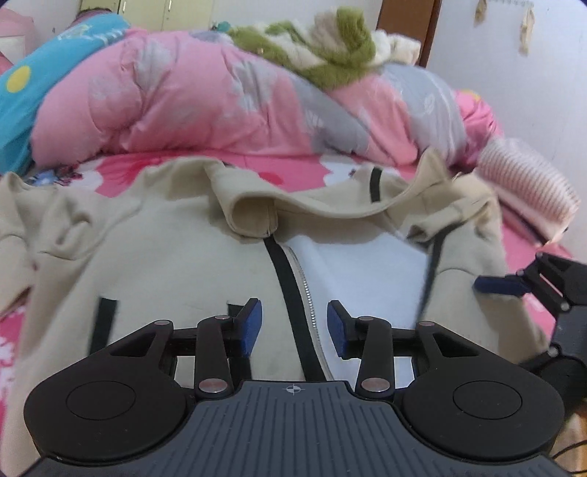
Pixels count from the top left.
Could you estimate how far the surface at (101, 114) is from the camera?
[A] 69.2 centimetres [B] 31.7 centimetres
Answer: B
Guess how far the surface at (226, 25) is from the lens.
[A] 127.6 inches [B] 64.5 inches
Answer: B
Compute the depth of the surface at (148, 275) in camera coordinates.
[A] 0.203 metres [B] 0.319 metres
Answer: A
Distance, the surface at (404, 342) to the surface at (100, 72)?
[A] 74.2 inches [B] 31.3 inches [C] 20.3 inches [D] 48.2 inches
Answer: C
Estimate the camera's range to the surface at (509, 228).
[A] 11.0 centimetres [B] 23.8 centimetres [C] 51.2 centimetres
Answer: C
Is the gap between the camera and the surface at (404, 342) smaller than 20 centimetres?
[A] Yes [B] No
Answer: A
